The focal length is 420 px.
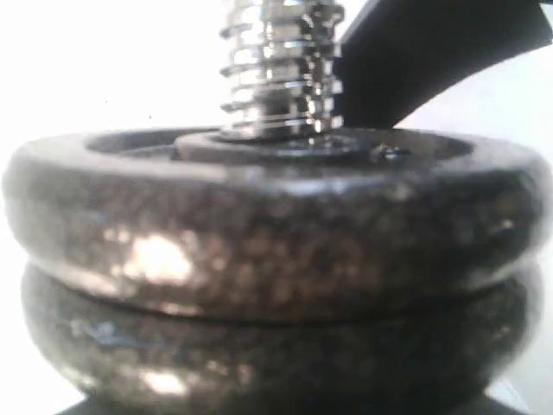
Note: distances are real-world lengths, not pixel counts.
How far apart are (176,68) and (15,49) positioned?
0.239 ft

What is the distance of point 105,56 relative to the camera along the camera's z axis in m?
0.198

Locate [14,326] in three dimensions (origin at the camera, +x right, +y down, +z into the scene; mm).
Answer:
(-106, 56, 175)

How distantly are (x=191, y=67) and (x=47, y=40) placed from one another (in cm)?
6.6

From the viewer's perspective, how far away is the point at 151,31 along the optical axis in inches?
7.96

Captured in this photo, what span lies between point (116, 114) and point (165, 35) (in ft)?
0.148

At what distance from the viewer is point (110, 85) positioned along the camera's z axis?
0.641 feet

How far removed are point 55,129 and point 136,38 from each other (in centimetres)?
5.6

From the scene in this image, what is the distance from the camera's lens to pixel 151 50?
200 millimetres

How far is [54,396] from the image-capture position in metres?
0.171

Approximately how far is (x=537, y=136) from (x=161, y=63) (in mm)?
179

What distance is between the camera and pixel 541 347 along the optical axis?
18.6 cm

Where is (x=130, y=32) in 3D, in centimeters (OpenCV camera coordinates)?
(-6.8, -7.3, 20.1)

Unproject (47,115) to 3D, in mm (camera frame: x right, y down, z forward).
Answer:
(-100, -32, 189)

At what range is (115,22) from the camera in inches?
7.93

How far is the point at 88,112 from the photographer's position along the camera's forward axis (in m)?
0.192

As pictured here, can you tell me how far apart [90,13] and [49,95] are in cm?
4.4

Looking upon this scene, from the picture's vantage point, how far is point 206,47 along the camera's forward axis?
20.2 cm
